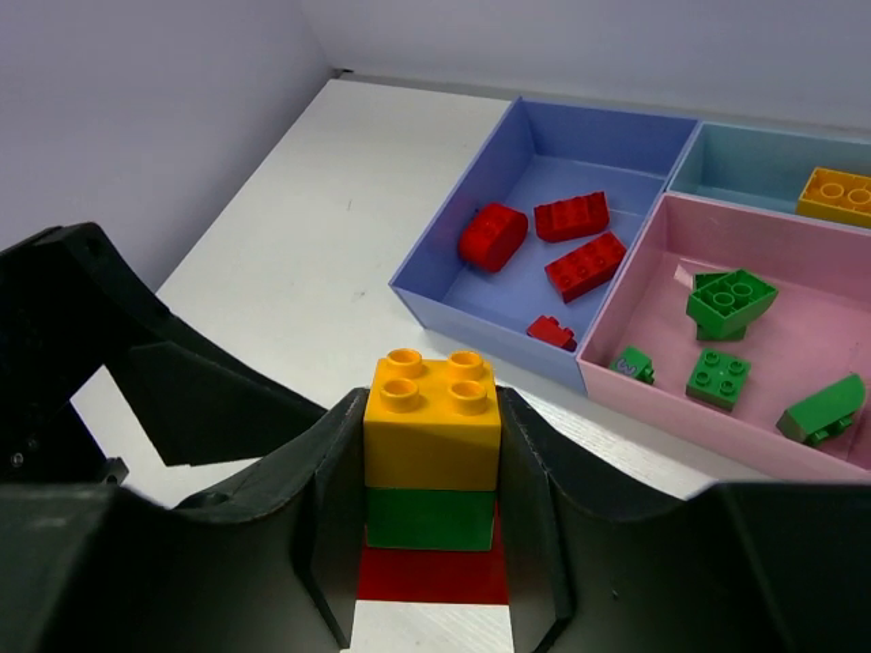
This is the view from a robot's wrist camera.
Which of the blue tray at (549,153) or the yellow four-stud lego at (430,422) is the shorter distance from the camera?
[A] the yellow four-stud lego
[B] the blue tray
A
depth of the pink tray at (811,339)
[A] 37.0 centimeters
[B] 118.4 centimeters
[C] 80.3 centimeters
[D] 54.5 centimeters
A
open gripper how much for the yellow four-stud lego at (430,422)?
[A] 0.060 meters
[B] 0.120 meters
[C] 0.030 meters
C
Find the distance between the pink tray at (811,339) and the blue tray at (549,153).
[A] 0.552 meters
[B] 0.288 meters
B
